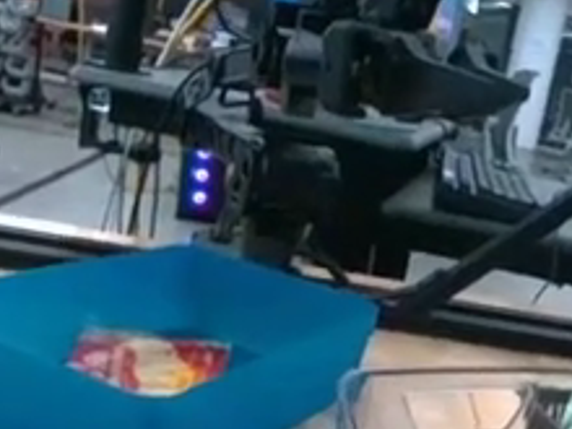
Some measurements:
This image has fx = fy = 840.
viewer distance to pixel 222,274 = 26.8in.
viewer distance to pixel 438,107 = 23.4in.
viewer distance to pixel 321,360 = 21.6in.
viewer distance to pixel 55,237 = 33.6in.
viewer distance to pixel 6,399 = 18.5in.
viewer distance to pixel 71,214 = 160.0in.
